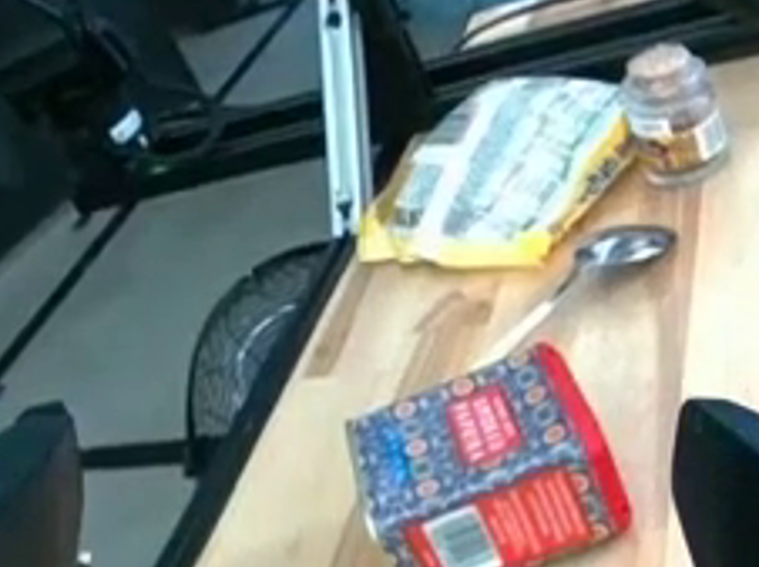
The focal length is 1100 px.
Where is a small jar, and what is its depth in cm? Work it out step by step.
Location: (666, 95)
Opposite edges: (653, 47), (693, 178)
Size in the image = √((693 - 653)² + (178 - 47)²) = 137 px
Physical size ≈ 6.5 cm
Distance = focal length · physical size / size in the image = 1100 · 6.5 / 137 = 52.2 cm
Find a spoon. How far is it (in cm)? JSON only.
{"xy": [622, 249], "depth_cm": 48.5}
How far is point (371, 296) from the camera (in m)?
0.562
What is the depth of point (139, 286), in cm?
284.4
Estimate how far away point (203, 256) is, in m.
2.838
